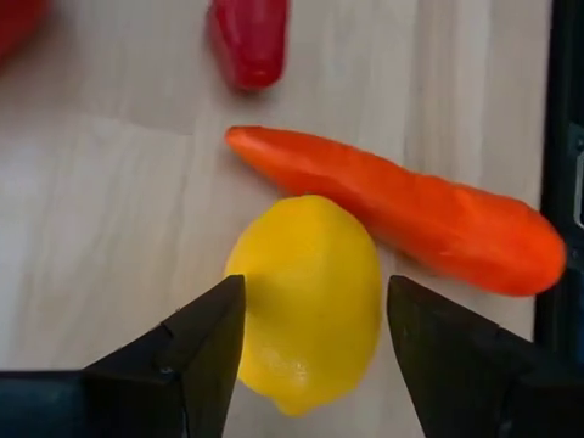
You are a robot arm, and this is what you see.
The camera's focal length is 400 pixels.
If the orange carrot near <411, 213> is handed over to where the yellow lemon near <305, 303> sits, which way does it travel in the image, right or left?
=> left
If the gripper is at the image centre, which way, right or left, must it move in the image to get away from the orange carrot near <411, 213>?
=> left
